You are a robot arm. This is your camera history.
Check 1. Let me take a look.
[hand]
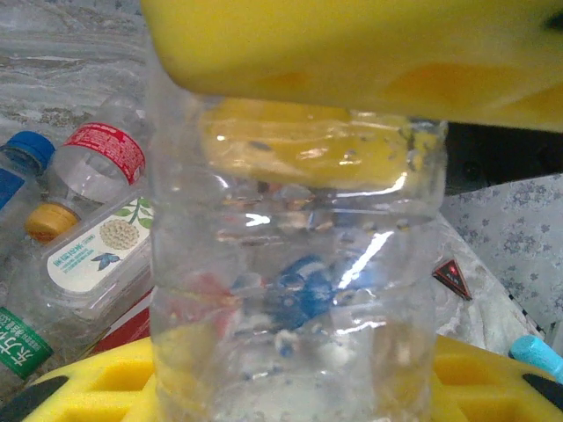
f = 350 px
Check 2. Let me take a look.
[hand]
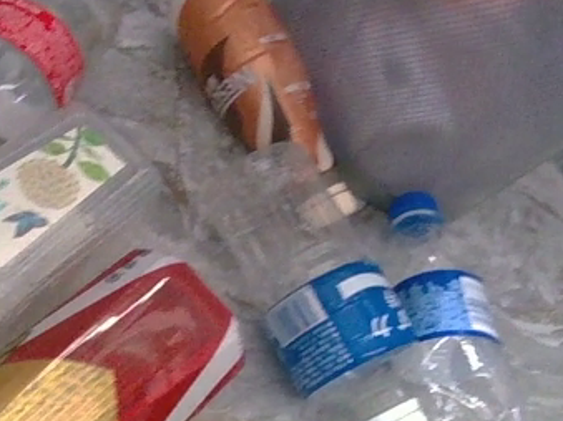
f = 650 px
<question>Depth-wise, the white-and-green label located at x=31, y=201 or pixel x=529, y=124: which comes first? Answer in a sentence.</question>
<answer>The white-and-green label located at x=31, y=201 is the nearer one.</answer>
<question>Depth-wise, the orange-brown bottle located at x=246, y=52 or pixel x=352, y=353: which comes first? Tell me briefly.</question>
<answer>Pixel x=352, y=353, by the look of it.</answer>
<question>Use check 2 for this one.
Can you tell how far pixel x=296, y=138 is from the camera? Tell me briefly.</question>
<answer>38.2 cm.</answer>
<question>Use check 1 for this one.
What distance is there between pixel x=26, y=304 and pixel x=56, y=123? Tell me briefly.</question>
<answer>~20.5 cm</answer>
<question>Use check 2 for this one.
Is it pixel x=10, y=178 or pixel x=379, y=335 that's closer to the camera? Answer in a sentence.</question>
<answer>Pretty sure it's pixel x=10, y=178.</answer>
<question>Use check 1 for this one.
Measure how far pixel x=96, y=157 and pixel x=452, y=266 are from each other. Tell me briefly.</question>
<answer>~45.6 cm</answer>
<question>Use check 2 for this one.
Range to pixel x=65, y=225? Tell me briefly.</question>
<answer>Estimated at 24.1 cm.</answer>
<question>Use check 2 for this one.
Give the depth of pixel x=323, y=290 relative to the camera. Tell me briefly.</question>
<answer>Close to 29.9 cm.</answer>
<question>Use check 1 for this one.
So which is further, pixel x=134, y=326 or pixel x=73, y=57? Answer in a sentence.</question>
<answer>Pixel x=73, y=57 is more distant.</answer>
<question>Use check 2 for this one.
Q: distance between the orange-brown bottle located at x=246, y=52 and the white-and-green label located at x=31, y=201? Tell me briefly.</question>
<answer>Around 18.2 cm, point to point.</answer>
